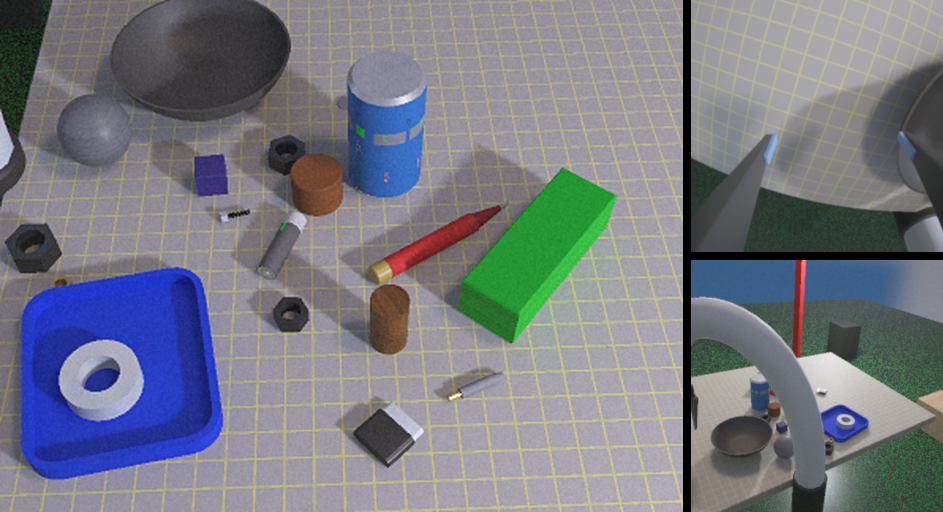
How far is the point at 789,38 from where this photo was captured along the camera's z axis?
0.169m

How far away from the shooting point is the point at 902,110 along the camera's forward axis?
7.99 inches

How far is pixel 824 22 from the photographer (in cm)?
16.1

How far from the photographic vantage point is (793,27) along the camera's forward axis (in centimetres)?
16.4

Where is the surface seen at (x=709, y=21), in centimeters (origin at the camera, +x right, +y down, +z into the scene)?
(-11.5, -10.3, 16.1)

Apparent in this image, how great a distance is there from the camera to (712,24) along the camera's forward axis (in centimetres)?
16.2

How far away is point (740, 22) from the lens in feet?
0.530

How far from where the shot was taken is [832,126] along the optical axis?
0.699 ft

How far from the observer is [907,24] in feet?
0.519

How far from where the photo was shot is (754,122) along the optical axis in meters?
0.215
